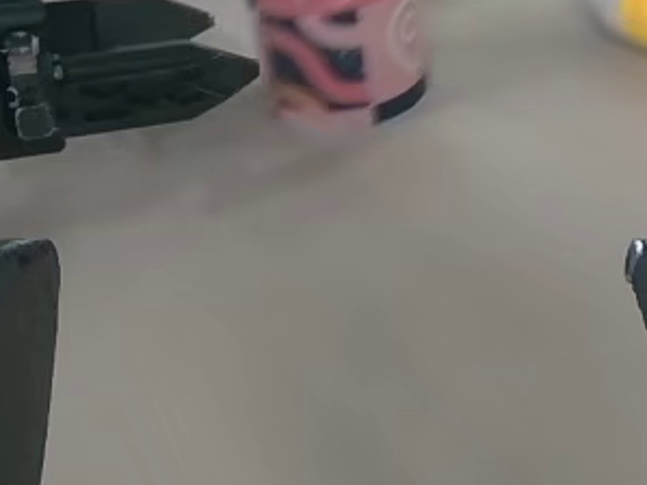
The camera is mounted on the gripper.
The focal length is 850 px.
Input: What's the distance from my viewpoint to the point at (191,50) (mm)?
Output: 298
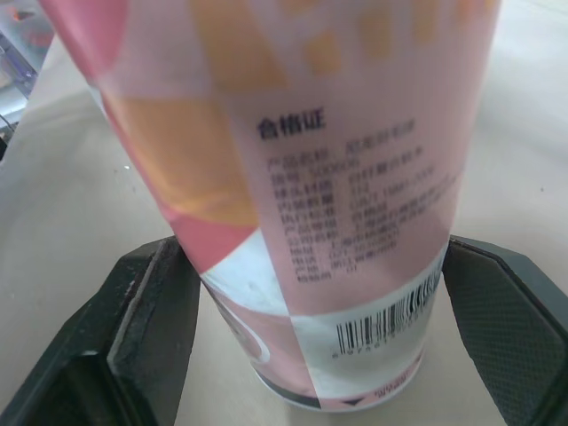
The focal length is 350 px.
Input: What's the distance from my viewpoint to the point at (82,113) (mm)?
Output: 271
